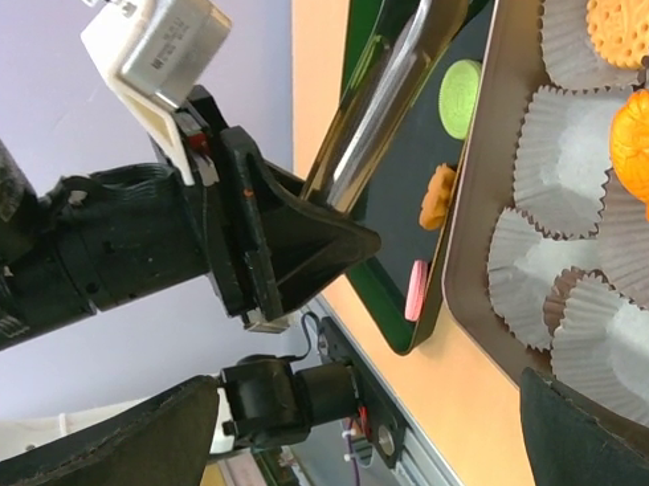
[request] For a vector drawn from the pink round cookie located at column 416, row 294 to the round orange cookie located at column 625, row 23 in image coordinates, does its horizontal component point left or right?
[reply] right
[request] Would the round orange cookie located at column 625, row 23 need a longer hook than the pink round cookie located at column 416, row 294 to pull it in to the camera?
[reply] no
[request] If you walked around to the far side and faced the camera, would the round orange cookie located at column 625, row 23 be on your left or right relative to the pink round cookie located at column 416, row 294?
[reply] left
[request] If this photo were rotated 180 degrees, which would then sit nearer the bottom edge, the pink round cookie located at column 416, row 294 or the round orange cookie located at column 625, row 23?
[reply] the round orange cookie
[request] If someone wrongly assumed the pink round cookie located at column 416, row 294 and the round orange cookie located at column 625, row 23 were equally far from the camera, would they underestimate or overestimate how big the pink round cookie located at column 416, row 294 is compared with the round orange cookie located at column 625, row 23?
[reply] underestimate
